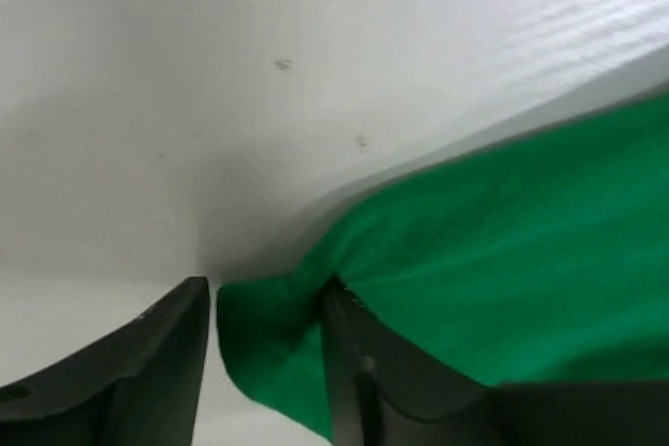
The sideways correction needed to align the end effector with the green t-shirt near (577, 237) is 74 mm right.
